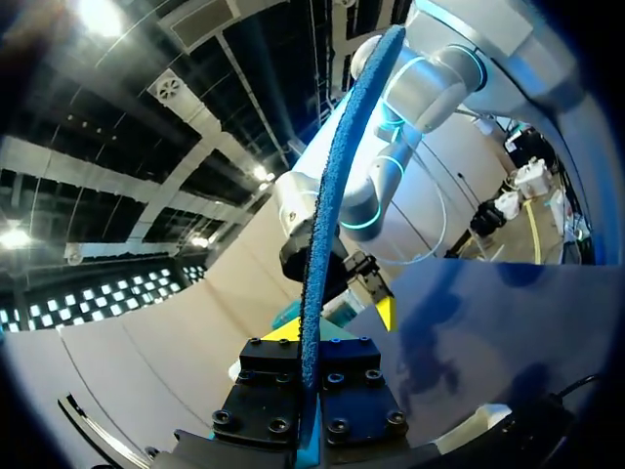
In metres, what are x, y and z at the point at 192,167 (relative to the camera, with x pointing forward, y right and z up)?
(4.064, -2.748, 1.680)

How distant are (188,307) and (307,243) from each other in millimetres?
2501

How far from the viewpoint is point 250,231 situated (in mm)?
2325

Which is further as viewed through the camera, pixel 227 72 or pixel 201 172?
pixel 201 172

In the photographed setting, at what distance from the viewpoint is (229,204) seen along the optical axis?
239.73 inches

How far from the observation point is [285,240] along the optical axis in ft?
7.350

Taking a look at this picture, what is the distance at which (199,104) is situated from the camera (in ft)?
9.665

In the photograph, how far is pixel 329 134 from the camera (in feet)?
4.932

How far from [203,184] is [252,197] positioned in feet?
6.310

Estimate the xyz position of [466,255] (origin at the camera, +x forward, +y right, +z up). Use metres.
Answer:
(1.738, 1.656, -0.171)

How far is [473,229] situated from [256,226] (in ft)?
8.107

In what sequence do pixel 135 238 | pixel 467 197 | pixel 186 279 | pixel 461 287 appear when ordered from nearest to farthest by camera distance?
1. pixel 461 287
2. pixel 467 197
3. pixel 135 238
4. pixel 186 279

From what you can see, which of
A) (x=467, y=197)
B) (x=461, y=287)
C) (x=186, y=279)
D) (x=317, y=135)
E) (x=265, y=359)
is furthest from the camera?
(x=186, y=279)

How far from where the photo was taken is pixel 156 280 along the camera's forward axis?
4.771 m

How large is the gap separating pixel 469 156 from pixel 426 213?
99.3cm

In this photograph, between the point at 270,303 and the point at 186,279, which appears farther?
the point at 186,279

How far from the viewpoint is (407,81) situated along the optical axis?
0.216 metres

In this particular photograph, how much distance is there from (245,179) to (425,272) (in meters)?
5.997

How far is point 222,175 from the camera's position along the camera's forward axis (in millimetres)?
5053

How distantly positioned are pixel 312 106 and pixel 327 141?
4.691 meters

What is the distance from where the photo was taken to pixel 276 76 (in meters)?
3.517

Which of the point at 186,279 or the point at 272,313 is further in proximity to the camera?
the point at 186,279

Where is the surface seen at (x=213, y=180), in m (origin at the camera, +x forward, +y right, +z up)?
(4.905, -2.576, 1.570)
